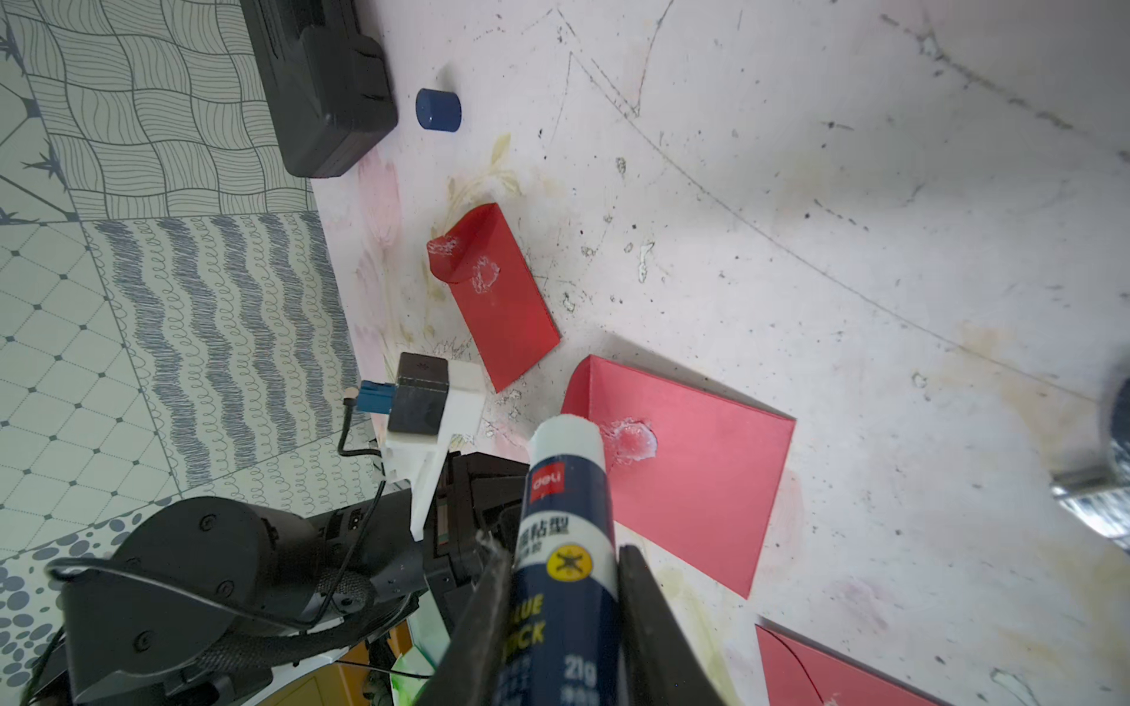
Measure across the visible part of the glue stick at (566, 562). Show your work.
True size ~ 2.2 cm
Edge pixels: (515, 559), (616, 566)
Apparent size = sqrt((616 - 515)**2 + (566 - 559)**2) = 101 px
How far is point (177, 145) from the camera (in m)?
0.536
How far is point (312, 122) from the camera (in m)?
0.351
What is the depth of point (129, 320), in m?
0.519
